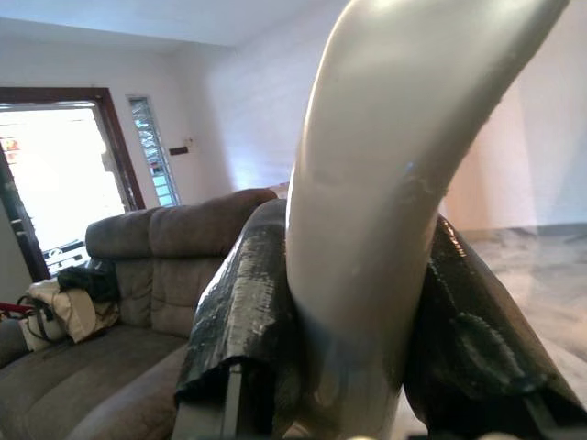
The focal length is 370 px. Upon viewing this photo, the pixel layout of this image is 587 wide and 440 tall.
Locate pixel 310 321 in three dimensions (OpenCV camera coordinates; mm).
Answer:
(3, 16, 59)

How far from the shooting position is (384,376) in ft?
0.209

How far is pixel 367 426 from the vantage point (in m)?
0.069

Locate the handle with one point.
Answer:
(376, 210)

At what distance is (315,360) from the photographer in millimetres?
62

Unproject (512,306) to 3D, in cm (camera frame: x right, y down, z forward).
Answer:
(3.4, 1.4, 5.7)

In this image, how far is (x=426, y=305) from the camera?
0.058 meters

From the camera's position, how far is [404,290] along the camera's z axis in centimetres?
5.7

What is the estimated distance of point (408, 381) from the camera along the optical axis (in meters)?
0.062

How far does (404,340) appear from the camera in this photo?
61mm

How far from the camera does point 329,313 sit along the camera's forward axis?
0.057 m
